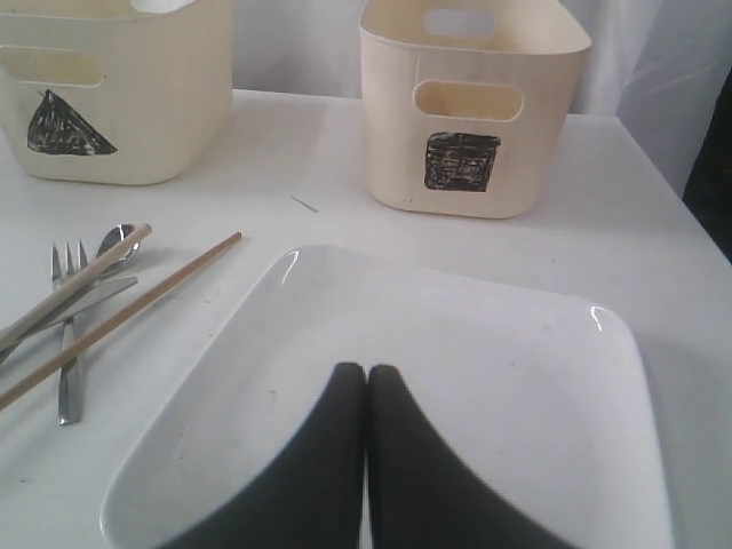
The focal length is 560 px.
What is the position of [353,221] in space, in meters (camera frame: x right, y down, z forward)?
(-0.009, -0.024, 0.452)

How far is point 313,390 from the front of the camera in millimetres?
307

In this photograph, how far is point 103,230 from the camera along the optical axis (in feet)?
1.43

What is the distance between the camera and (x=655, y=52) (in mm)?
600

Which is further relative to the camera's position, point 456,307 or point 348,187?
point 348,187

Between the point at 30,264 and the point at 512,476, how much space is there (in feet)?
1.14

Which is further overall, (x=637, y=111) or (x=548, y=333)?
(x=637, y=111)

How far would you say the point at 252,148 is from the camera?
0.56m

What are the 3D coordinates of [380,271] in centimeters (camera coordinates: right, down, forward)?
(1.1, 1.4, 38.8)

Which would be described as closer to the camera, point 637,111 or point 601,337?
point 601,337

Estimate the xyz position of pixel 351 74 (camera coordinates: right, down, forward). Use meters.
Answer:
(-0.016, -0.219, 0.702)

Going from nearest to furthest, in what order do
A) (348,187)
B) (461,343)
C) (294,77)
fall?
(461,343)
(348,187)
(294,77)

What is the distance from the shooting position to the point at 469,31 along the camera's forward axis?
58.0 centimetres

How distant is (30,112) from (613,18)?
21.85 inches

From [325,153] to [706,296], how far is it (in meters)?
0.34

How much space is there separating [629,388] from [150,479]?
9.82 inches

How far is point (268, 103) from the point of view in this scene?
66.2 cm

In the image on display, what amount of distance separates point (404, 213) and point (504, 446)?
22.7 centimetres

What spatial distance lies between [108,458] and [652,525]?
25.0cm

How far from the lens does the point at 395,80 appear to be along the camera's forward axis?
380mm

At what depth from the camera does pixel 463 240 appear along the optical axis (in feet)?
1.41

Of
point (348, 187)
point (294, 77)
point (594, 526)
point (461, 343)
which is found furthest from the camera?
point (294, 77)

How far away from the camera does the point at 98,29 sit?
383 millimetres
